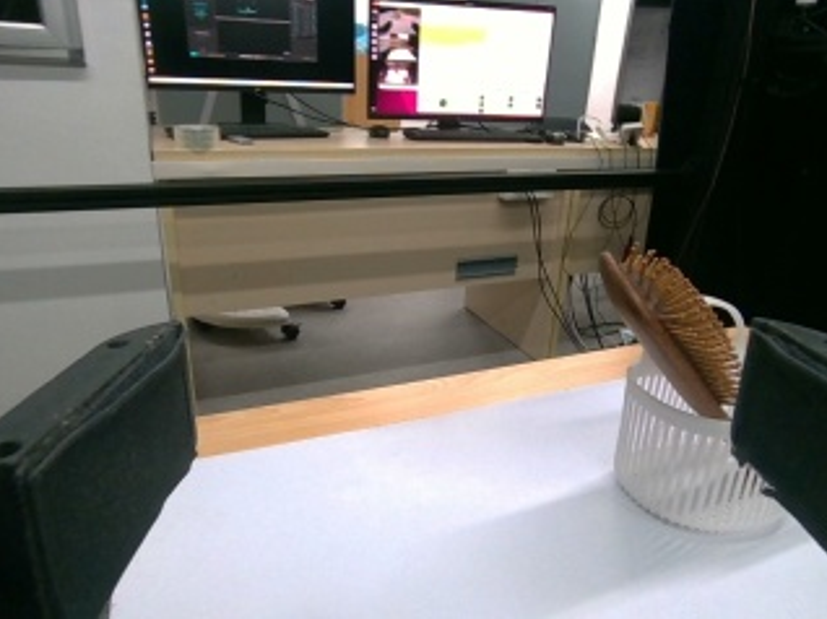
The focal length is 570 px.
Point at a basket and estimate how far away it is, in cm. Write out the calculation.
Position in the image: (682, 477)
Edges: (622, 413), (765, 530)
Apparent size = sqrt((765 - 622)^2 + (530 - 413)^2) = 185 px
True size: about 12.2 cm
Depth = focal length * true size / apparent size = 570 * 12.2 / 185 = 37.6 cm
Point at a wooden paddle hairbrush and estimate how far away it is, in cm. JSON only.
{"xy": [667, 313], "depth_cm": 32.0}
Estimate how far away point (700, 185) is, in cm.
146.4
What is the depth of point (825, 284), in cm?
142.6
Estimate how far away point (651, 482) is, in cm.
39.3
